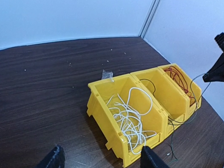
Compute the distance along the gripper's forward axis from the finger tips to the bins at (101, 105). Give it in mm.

about 157 mm

